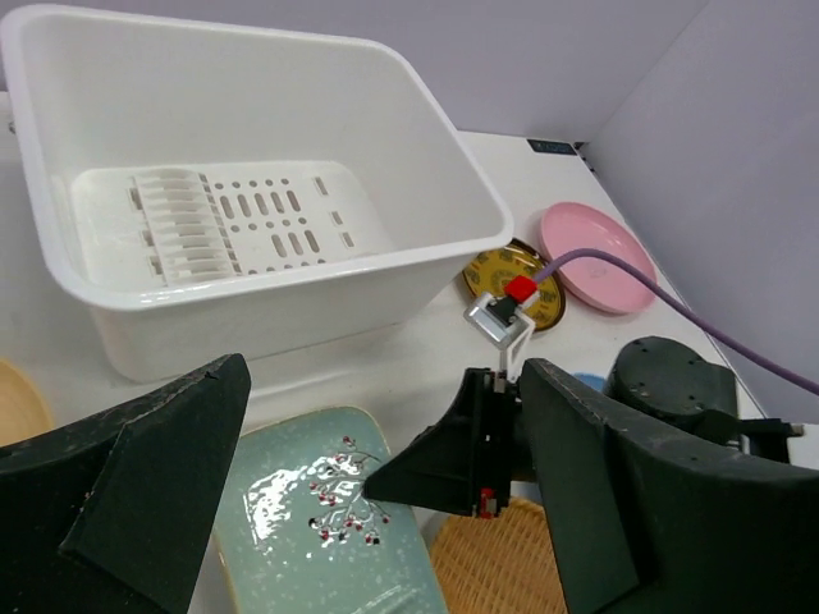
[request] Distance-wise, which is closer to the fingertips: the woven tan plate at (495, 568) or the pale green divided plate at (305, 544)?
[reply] pale green divided plate
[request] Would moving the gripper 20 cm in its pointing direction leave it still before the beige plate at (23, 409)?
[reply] no
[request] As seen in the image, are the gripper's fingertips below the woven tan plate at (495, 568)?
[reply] no
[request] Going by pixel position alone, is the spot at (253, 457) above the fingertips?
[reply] no
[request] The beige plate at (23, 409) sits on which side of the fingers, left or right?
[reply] left
